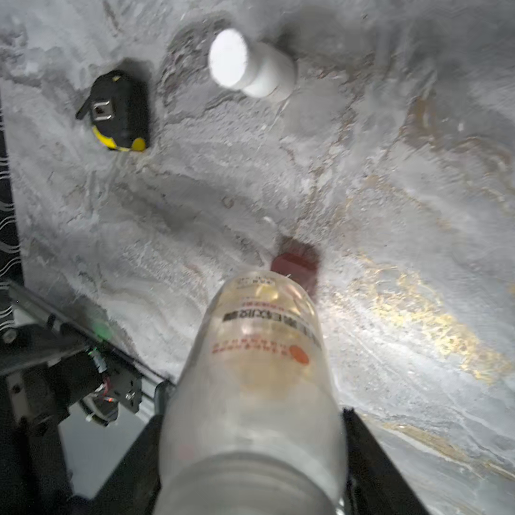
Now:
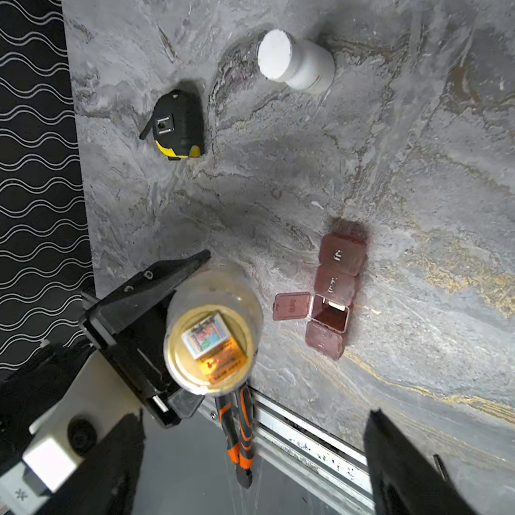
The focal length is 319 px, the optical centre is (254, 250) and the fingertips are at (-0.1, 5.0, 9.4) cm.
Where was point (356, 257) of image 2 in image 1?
[307, 283]
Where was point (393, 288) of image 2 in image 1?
[340, 315]
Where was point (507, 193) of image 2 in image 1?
[455, 236]
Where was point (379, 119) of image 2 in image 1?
[338, 140]
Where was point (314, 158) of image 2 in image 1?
[269, 170]
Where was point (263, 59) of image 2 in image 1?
[215, 62]
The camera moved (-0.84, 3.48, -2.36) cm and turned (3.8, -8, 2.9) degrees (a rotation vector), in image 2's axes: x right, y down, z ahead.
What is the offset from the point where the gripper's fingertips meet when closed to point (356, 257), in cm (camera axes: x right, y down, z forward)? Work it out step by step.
In image 1: (307, 283)
Lens distortion: small
Without the rotation = (307, 283) rotated by (-3.8, 8, -2.9) degrees = (357, 302)
Shift in y = 302 - 257 = 45 px
Pixels from centre = 302 - 250 = 52 px
Depth = (focal length * move down - pixels from centre * move ahead) / shift = (319 * 3.48 - 52 * (-2.36)) / 45 = (1110.12 - (-122.72)) / 45 = 1232.84 / 45 = 27.4 cm
Right of the camera = (x - centre x) * depth / focal length = (356 - 254) * 27.4 / 319 = 8.8 cm
Down from the camera = (y - centre y) * depth / focal length = (257 - 250) * 27.4 / 319 = 0.6 cm
Offset = (right, down, depth) - fingertips = (8.8, 0.6, 27.4) - (-0.1, 5.0, 9.4) = (8.9, -4.4, 18.0) cm
Between the fingers? no
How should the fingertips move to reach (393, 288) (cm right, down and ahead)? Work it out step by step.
In image 1: (340, 315)
Lens distortion: small
Without the rotation = (340, 315) rotated by (-3.8, 8, -2.9) degrees = (396, 335)
Shift in y = 335 - 288 = 47 px
Pixels from centre = 335 - 250 = 85 px
Depth = (focal length * move down - pixels from centre * move ahead) / shift = (319 * 3.48 - 85 * (-2.36)) / 47 = (1110.12 - (-200.6)) / 47 = 1310.72 / 47 = 27.9 cm
Right of the camera ≈ 12.2 cm
Down from the camera ≈ 3.1 cm
Offset = (right, down, depth) - fingertips = (12.2, 3.1, 27.9) - (-0.1, 5.0, 9.4) = (12.3, -1.9, 18.5) cm
Between the fingers? no
